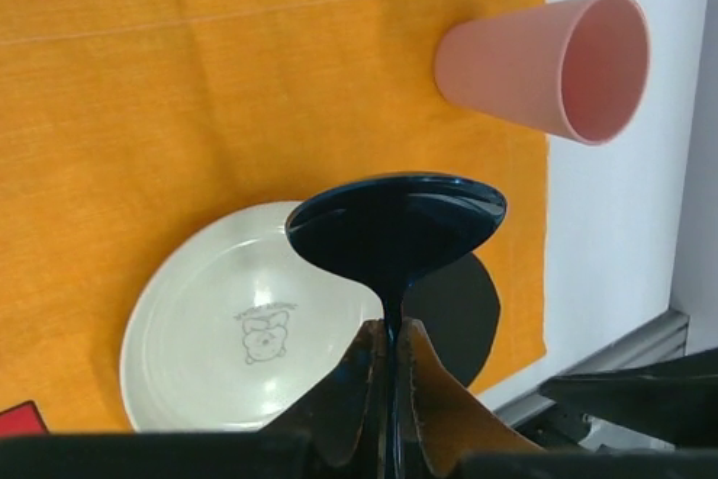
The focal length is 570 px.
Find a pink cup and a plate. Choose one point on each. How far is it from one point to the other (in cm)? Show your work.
Pink cup: pixel (559, 68), depth ~ 31.1 cm
Plate: pixel (240, 324), depth ~ 38.0 cm
Gap in the image plane ~ 24.4 cm
Depth gap = 38.0 - 31.1 = 6.9 cm
Total distance = sqrt(gap in the image plane**2 + depth gap**2) = sqrt(24.4**2 + 6.9**2) = 25.4 cm
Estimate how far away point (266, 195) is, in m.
0.365
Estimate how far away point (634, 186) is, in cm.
61.2
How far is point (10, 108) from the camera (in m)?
0.276
